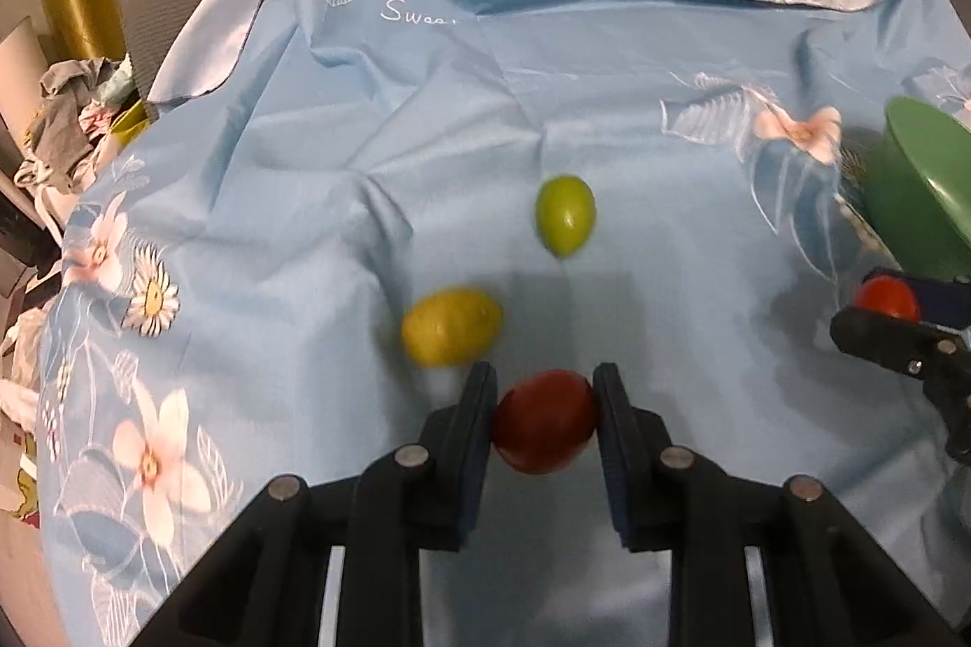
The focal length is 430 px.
**Pulled directly away from the camera, would the dark red round tomato at (x=545, y=430) lead the way ahead of the yellow-green oval fruit at (x=450, y=324)?**
no

**If the photo is rotated 90 degrees clockwise, which ends up farther right: the yellow-green oval fruit at (x=450, y=324) or the smooth green oval fruit at (x=564, y=216)?**
the smooth green oval fruit

**Does the dark red round tomato at (x=545, y=430) fail to be farther from the lens than the smooth green oval fruit at (x=564, y=216)?**
yes

